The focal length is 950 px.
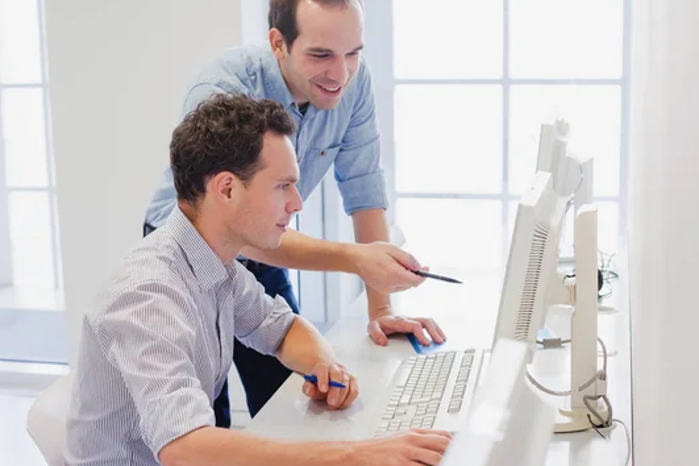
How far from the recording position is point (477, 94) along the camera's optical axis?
3.34m

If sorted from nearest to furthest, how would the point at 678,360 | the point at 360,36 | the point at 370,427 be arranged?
the point at 678,360
the point at 370,427
the point at 360,36

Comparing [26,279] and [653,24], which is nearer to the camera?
[653,24]

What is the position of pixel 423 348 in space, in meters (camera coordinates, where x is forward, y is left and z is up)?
(1.97, -0.15, -0.24)

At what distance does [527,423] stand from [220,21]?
258cm

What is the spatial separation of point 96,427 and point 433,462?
22.3 inches

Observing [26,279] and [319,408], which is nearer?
[319,408]

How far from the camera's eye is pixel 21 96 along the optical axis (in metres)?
3.90

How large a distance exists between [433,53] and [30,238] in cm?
193

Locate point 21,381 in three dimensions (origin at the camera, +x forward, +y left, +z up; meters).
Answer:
(3.81, 1.32, -0.60)

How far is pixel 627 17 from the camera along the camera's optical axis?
10.4ft

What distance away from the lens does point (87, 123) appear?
126 inches

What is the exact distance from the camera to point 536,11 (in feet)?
10.6

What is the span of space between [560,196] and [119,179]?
202 cm

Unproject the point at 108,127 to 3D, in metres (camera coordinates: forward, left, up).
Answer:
(3.20, 0.82, 0.36)

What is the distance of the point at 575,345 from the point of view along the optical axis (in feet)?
4.91

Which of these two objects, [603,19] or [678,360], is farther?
[603,19]

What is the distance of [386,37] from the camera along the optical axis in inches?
132

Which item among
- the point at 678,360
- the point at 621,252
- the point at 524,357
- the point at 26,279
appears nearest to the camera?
the point at 678,360

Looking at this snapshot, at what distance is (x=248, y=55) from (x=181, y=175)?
0.52 m

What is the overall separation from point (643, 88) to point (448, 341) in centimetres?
65

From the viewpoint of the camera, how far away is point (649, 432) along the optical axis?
0.89m

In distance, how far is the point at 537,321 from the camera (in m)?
1.26
